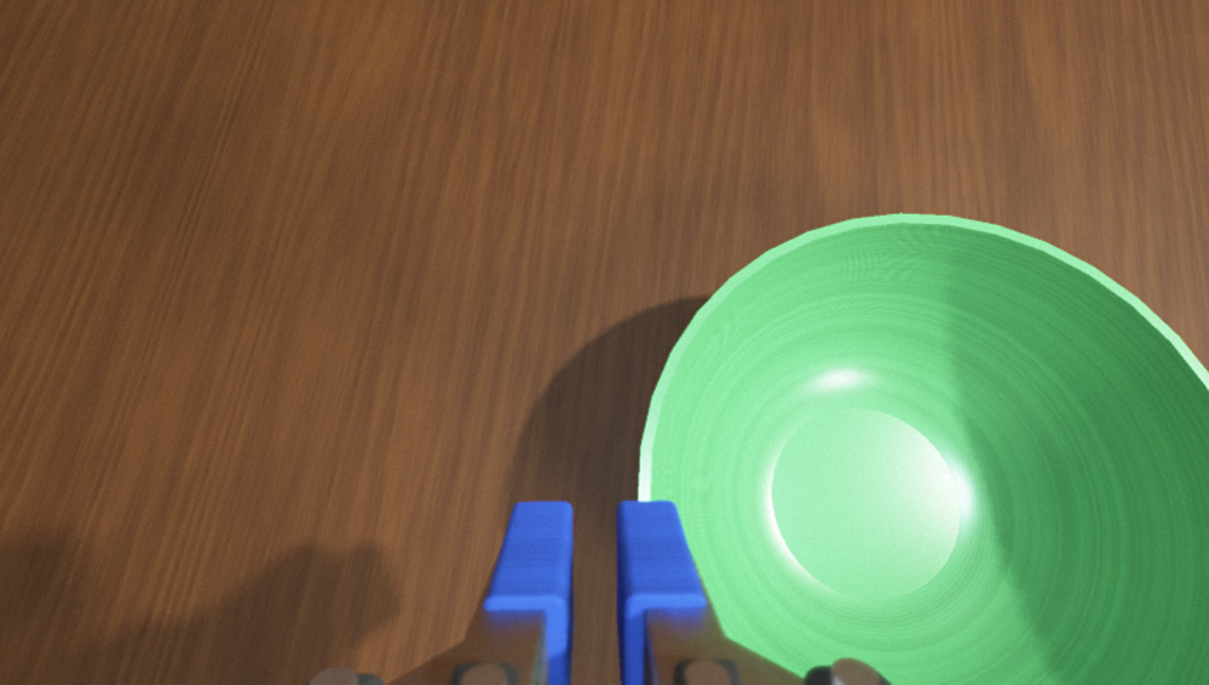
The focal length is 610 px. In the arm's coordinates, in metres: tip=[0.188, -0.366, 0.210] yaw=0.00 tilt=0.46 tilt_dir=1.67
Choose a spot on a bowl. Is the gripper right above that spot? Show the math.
Bowl: pixel (941, 461)
Going straight down, the gripper lands at: (609, 541)
Offset right in the image ≈ 0.119 m
Offset up in the image ≈ 0.027 m
Image right, in the arm's axes = (cos(yaw), sin(yaw)) = (cos(0.00), sin(0.00)) = (1.000, 0.000)
Image up, in the arm's axes = (-sin(yaw), cos(yaw)) = (0.000, 1.000)
Move = offset right · image right + offset up · image up = 0.119 · (1.000, 0.000) + 0.027 · (0.000, 1.000) = (0.119, 0.027) m
Goal = tip + move = (0.188, -0.366) + (0.119, 0.027) = (0.307, -0.339) m
Length of the move = √(0.119² + 0.027²) = 0.122 m
Lined up (within 0.02 m)? 0.122 ≥ 0.02, so no
